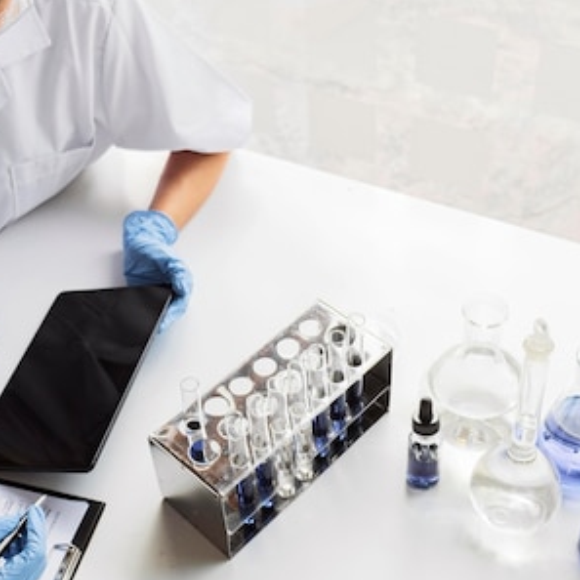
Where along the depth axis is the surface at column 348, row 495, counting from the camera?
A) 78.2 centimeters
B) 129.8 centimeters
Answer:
B) 129.8 centimeters
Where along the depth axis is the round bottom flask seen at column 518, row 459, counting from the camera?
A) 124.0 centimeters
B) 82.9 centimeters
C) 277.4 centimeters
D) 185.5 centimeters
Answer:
A) 124.0 centimeters
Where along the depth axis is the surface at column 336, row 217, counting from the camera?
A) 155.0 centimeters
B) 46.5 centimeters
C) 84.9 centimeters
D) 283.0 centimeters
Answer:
A) 155.0 centimeters
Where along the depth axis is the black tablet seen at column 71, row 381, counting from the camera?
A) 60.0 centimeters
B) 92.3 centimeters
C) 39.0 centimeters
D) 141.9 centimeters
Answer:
D) 141.9 centimeters
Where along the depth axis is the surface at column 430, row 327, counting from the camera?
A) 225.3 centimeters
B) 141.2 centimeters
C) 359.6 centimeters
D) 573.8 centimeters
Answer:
B) 141.2 centimeters
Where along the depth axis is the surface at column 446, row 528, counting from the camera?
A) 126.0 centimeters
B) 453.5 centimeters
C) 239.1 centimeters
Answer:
A) 126.0 centimeters
